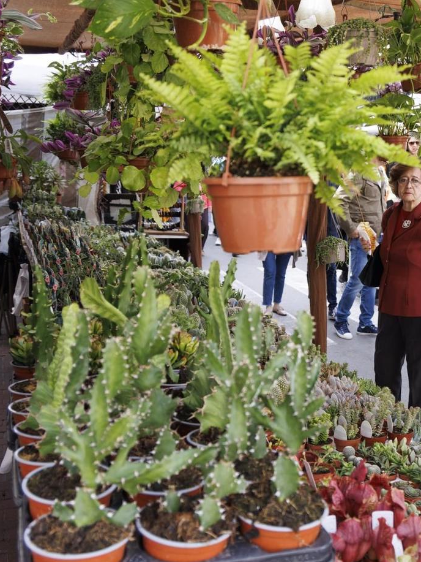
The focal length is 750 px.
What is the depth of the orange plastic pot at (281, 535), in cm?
131.3
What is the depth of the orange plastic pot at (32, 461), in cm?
167.0
